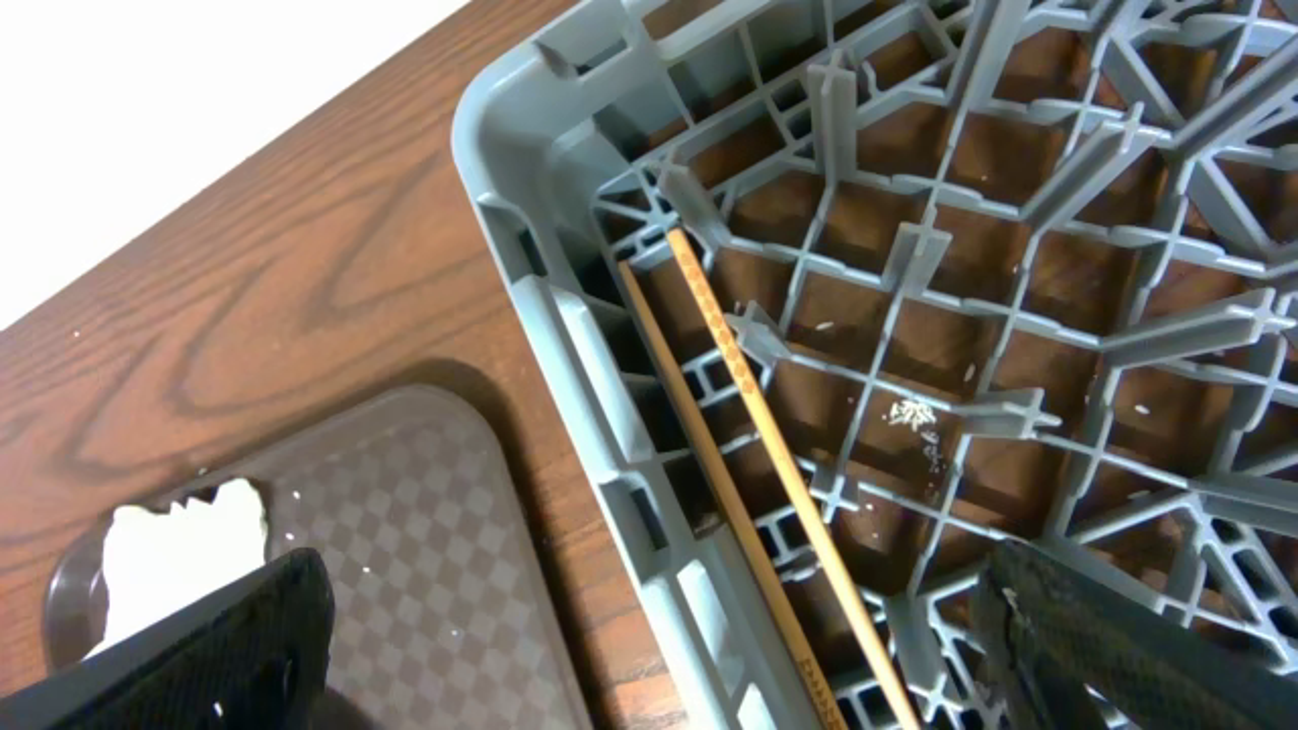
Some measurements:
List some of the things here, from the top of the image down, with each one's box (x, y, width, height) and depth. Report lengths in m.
1. gray plastic dish rack: [452, 0, 846, 728]; 0.249 m
2. dark gray tray: [45, 387, 545, 343]; 0.315 m
3. white cloth: [87, 479, 181, 178]; 0.328 m

